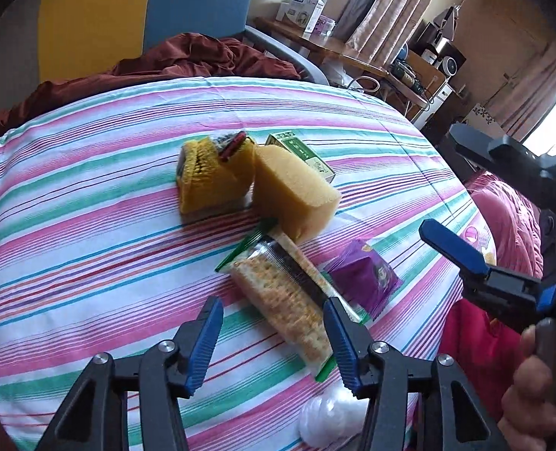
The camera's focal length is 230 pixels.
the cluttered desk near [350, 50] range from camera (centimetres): 99.6
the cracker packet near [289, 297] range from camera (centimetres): 14.5
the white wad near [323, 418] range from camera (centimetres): 9.7
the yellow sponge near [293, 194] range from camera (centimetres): 15.6
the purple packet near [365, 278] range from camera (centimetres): 16.8
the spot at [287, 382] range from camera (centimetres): 13.1
